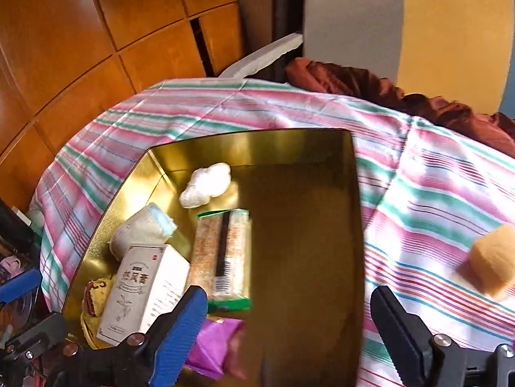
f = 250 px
Query: The white wad at (206, 188), length end to end? Use mm.
Result: It's about 62 mm long.
Query: I need to know which is nearer the camera, the rolled cloth at (143, 228) or the purple packet at (214, 347).
Result: I'd say the purple packet.
Query: How far is the brown cloth at (457, 113) from where the picture was taken? Use mm.
Result: 311 mm.
Query: Who's closer to the camera, the long cracker pack at (222, 255) or the white box at (143, 293)?
Result: I'd say the white box.
